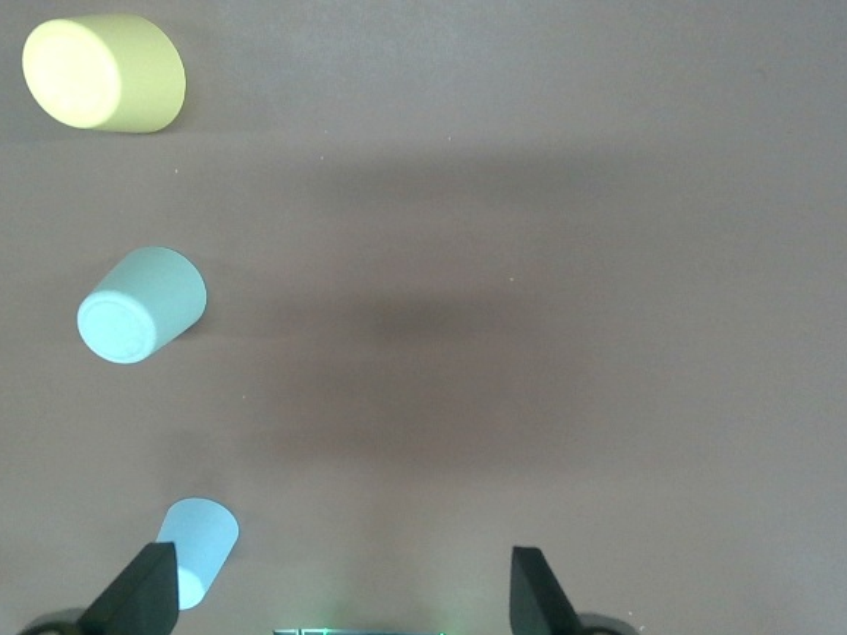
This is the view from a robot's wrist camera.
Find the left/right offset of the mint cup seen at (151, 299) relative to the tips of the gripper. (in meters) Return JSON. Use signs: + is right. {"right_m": -0.154}
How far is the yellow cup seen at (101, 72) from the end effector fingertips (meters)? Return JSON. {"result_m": 0.313}
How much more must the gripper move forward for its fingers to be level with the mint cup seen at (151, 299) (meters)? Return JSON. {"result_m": 0.247}
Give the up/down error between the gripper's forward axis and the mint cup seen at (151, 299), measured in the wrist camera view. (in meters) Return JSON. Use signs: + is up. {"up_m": 0.070}
